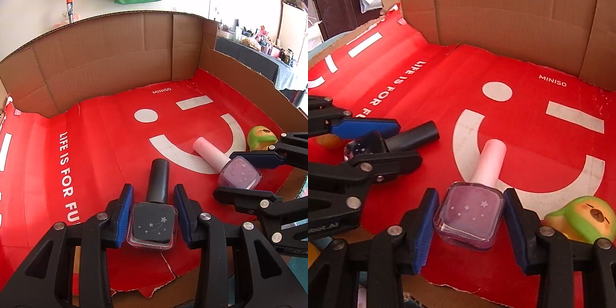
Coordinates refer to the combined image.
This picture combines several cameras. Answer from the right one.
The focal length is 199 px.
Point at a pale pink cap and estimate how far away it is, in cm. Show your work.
Position in the image: (488, 161)
Endpoints: (478, 158), (501, 167)
Apparent size = √((501 - 478)² + (167 - 158)²) = 25 px
True size ≈ 1.7 cm
Depth = focal length × true size / apparent size = 199 × 1.7 / 25 = 13.5 cm
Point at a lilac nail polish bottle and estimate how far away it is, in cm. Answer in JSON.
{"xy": [471, 214], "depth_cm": 10.4}
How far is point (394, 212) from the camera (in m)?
0.127
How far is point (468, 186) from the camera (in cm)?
11.5
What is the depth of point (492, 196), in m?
0.110
